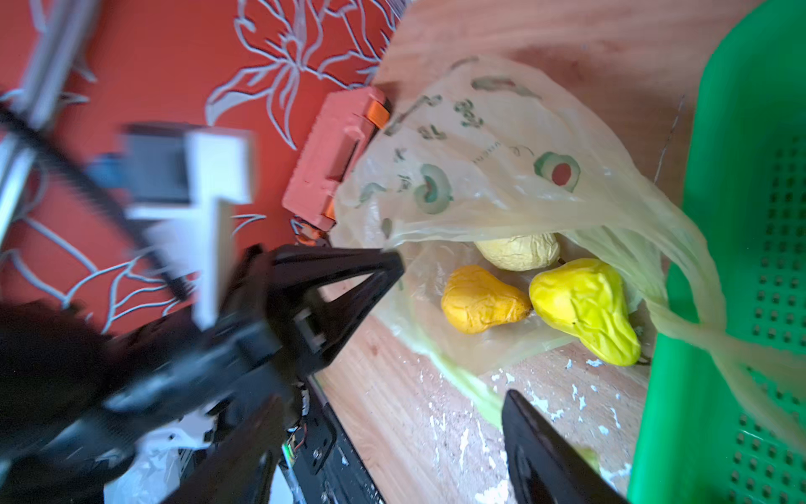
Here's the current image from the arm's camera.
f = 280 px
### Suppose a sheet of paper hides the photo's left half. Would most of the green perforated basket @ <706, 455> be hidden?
no

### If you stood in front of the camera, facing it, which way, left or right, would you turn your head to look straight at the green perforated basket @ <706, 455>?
left

